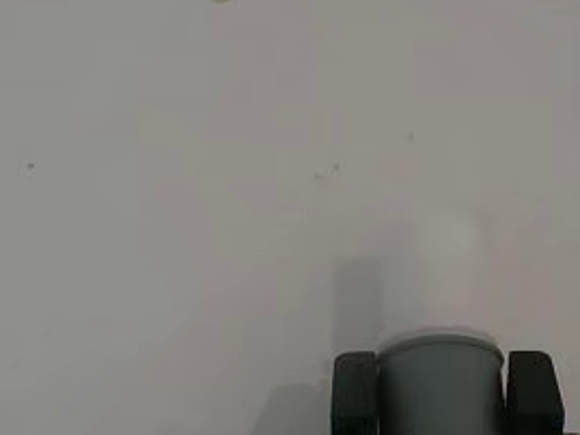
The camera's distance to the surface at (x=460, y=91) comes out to 234 mm.
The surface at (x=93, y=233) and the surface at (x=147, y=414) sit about 49 mm from each other.
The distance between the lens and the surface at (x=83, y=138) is 229 mm.
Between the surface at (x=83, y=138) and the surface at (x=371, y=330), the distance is 91 mm.
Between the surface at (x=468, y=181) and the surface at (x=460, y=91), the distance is 31 mm.
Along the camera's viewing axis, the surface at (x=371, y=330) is 195 mm out.
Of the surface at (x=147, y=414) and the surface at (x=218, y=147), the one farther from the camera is the surface at (x=218, y=147).
